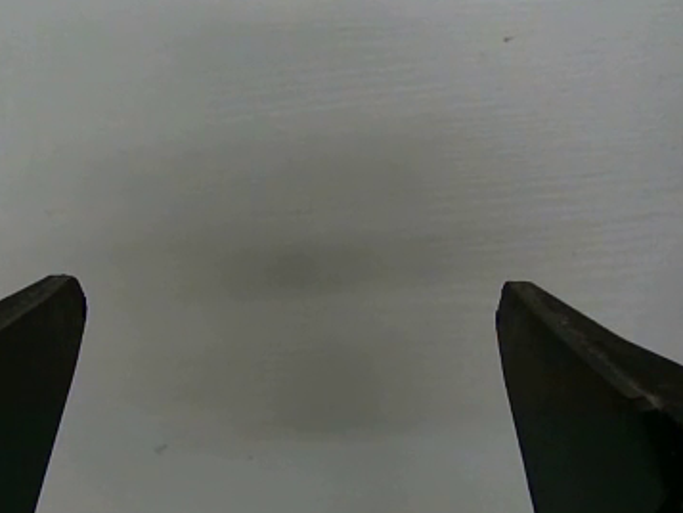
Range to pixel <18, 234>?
290 mm from the camera.
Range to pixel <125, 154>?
278 mm from the camera.
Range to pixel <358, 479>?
330 mm from the camera.
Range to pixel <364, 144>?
275 mm from the camera.
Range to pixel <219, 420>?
320 mm from the camera.
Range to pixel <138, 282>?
297 mm from the camera.
